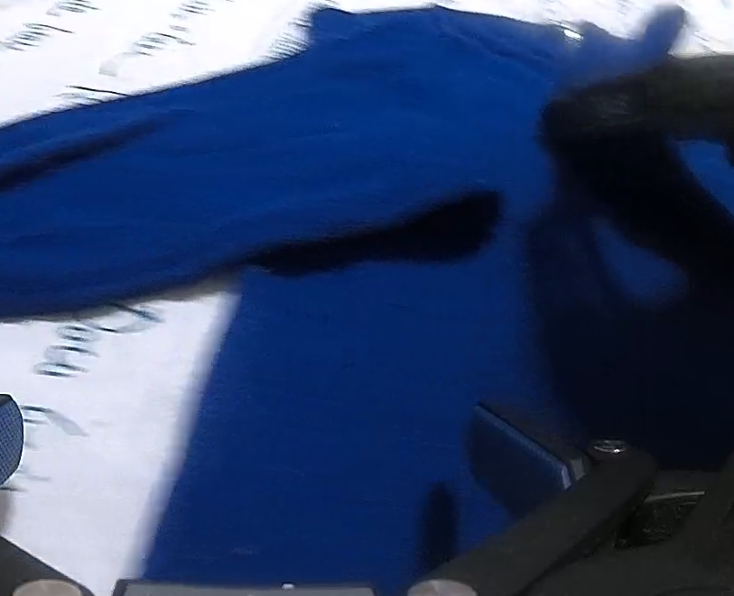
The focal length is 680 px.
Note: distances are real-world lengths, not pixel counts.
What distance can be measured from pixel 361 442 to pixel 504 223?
108 millimetres

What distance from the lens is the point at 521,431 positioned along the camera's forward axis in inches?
4.78

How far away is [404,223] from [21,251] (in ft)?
0.423

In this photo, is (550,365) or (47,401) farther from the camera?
(550,365)

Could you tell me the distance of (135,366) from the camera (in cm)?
18.4

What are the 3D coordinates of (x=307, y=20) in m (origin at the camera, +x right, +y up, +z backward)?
(-0.028, 0.146, -0.334)

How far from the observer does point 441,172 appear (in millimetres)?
227

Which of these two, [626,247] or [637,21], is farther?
[637,21]

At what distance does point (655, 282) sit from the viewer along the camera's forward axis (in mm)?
233

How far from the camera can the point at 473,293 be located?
0.707ft

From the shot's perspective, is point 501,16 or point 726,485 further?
point 501,16

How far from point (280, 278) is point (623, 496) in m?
0.139

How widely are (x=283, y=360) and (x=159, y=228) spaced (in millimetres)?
65

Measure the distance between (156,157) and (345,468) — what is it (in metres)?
0.139

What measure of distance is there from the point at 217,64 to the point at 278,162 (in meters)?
0.101

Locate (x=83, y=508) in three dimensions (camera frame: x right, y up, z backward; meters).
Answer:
(-0.068, -0.054, -0.152)

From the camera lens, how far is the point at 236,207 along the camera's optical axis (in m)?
0.219

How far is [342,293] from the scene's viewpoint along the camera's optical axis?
20.6 cm

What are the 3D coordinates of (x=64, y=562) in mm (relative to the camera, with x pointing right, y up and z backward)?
(-69, -65, -141)

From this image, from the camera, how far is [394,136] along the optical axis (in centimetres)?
24.8

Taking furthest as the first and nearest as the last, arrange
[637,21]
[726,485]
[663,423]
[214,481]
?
[637,21]
[663,423]
[214,481]
[726,485]

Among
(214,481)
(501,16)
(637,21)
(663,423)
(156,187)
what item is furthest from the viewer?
(637,21)

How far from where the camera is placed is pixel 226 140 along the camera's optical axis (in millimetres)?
249
